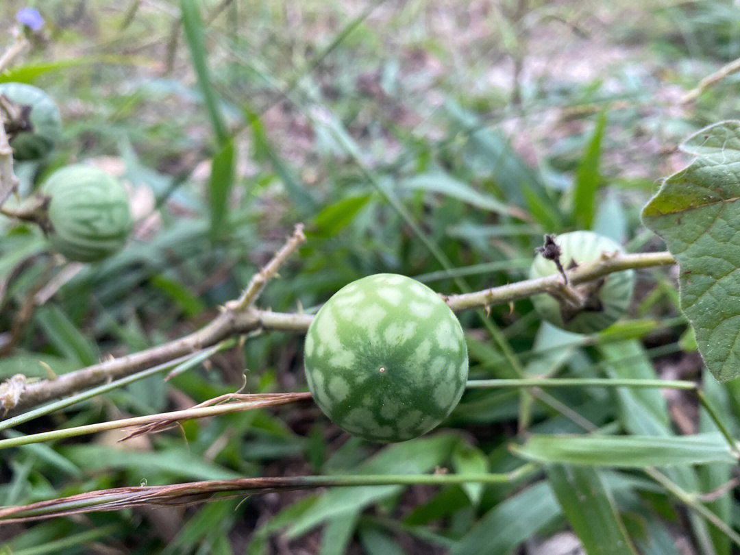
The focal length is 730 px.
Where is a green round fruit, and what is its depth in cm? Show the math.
Pixel: (386, 358)
Opposite edges: (359, 279), (414, 436)
Size in pixels = sqrt((414 - 359)^2 + (436 - 279)^2) = 166 px
Actual size ≈ 2.6 cm
Distance from the camera = focal length * actual size / size in pixels = 730 * 2.6 / 166 = 11.4 cm
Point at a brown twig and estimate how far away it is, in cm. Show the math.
Pixel: (268, 271)
Opposite edges: (234, 311), (303, 224)
Size in pixels = sqrt((303 - 234)^2 + (311 - 224)^2) = 111 px
Actual size ≈ 2.0 cm
Distance from the camera = focal length * actual size / size in pixels = 730 * 2.0 / 111 = 13.2 cm
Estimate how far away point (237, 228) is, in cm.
26.4
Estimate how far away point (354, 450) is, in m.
0.216
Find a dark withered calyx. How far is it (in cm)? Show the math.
Pixel: (580, 290)
Opposite edges: (545, 235), (589, 312)
Size in pixels = sqrt((589 - 545)^2 + (312 - 235)^2) = 89 px
Actual size ≈ 1.7 cm
Distance from the camera = focal length * actual size / size in pixels = 730 * 1.7 / 89 = 13.9 cm
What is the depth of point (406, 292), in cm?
11.6
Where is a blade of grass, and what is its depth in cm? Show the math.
Pixel: (589, 177)
Opposite edges: (580, 228), (602, 111)
Size in pixels = sqrt((602 - 580)^2 + (228 - 111)^2) = 119 px
Actual size ≈ 4.0 cm
Distance from the camera = focal length * actual size / size in pixels = 730 * 4.0 / 119 = 24.5 cm
